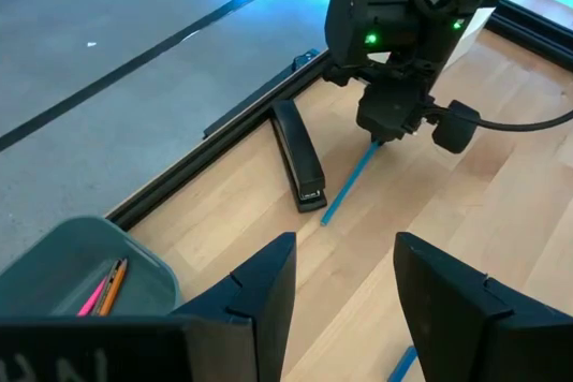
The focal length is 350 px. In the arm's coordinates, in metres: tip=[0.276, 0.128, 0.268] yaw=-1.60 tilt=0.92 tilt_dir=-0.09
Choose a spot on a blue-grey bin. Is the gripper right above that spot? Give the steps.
Blue-grey bin: at (47, 283)
Going straight down, the gripper lands at: (302, 361)
Error right in the picture ≈ -0.251 m
Error up in the picture ≈ 0.061 m
Picture right, in the arm's axes = (cos(yaw), sin(yaw)) = (cos(-1.60), sin(-1.60)) = (-0.029, -1.000)
Picture up, in the arm's axes = (-sin(yaw), cos(yaw)) = (1.000, -0.029)
Move = error right × picture right + error up × picture up = -0.251 × (-0.029, -1.000) + 0.061 × (1.000, -0.029) = (0.068, 0.249) m
New position = tip + move = (0.276, 0.128) + (0.068, 0.249) = (0.344, 0.377) m
Distance to move = √(0.068² + 0.249²) = 0.258 m
Lined up (within 0.02 m)? 0.258 ≥ 0.02, so no
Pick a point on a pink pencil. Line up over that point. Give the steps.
Pink pencil: at (90, 302)
Going straight down, the gripper lands at: (302, 361)
Error right in the picture ≈ -0.220 m
Error up in the picture ≈ 0.052 m
Picture right, in the arm's axes = (cos(yaw), sin(yaw)) = (cos(-1.60), sin(-1.60)) = (-0.029, -1.000)
Picture up, in the arm's axes = (-sin(yaw), cos(yaw)) = (1.000, -0.029)
Move = error right × picture right + error up × picture up = -0.220 × (-0.029, -1.000) + 0.052 × (1.000, -0.029) = (0.058, 0.218) m
New position = tip + move = (0.276, 0.128) + (0.058, 0.218) = (0.334, 0.346) m
Distance to move = √(0.058² + 0.218²) = 0.226 m
Lined up to begin with (within 0.02 m)? 0.226 ≥ 0.02, so no
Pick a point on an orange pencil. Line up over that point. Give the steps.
Orange pencil: at (116, 283)
Going straight down, the gripper lands at: (302, 361)
Error right in the picture ≈ -0.196 m
Error up in the picture ≈ 0.069 m
Picture right, in the arm's axes = (cos(yaw), sin(yaw)) = (cos(-1.60), sin(-1.60)) = (-0.029, -1.000)
Picture up, in the arm's axes = (-sin(yaw), cos(yaw)) = (1.000, -0.029)
Move = error right × picture right + error up × picture up = -0.196 × (-0.029, -1.000) + 0.069 × (1.000, -0.029) = (0.075, 0.194) m
New position = tip + move = (0.276, 0.128) + (0.075, 0.194) = (0.351, 0.322) m
Distance to move = √(0.075² + 0.194²) = 0.208 m
Lined up to begin with (within 0.02 m)? 0.208 ≥ 0.02, so no
